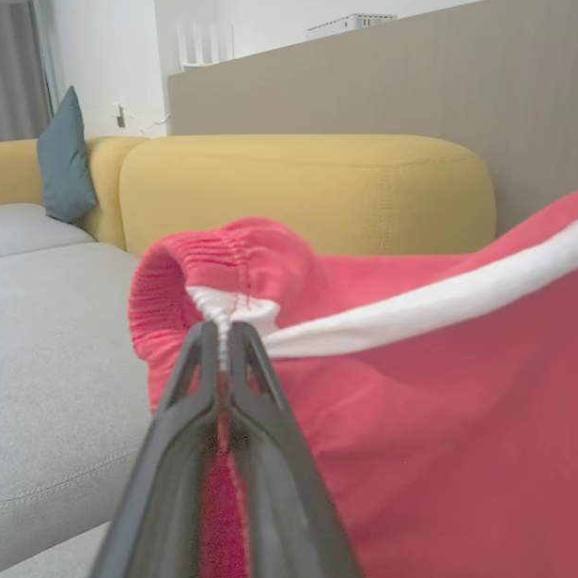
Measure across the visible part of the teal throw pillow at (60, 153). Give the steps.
True span: about 43.4 cm
Opposite edges: (54, 114), (73, 222)
Span in pixels = sqrt((73 - 54)^2 + (222 - 114)^2) = 110 px
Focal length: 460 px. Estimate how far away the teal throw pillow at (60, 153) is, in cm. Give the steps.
Depth = focal length * true span / span in pixels = 460 * 43.4 / 110 = 181.5 cm
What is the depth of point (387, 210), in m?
0.675
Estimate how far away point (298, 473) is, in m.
0.067
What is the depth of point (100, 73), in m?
2.396
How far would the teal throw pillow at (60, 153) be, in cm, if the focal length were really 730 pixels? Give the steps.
Depth = focal length * true span / span in pixels = 730 * 43.4 / 110 = 288.0 cm
